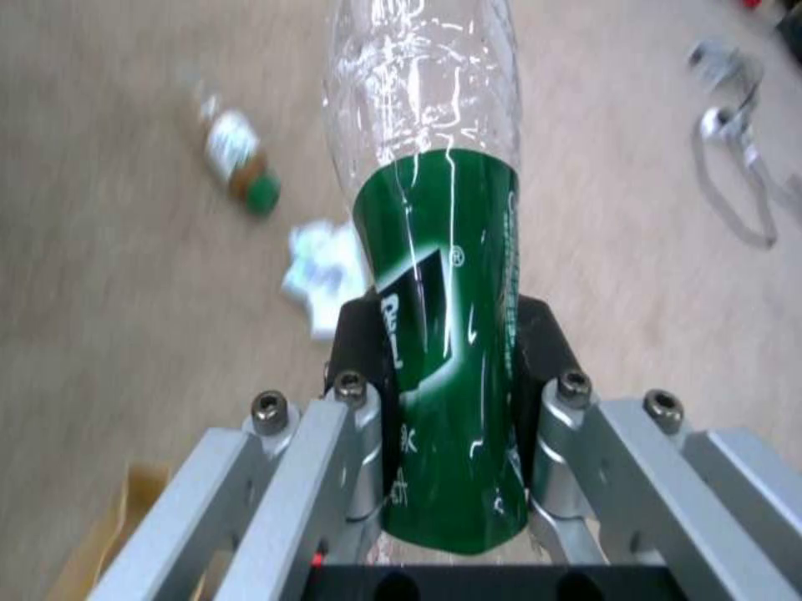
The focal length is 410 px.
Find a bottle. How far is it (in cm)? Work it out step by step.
Location: (235, 153)
Endpoints: (194, 82), (268, 212)
Apparent size = √((268 - 194)² + (212 - 82)²) = 150 px
True size ≈ 18.0 cm
Distance from the camera = focal length · true size / apparent size = 410 · 18.0 / 150 = 49.2 cm
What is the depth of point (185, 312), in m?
0.415
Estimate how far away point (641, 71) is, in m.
1.163
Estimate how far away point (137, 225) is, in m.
0.429
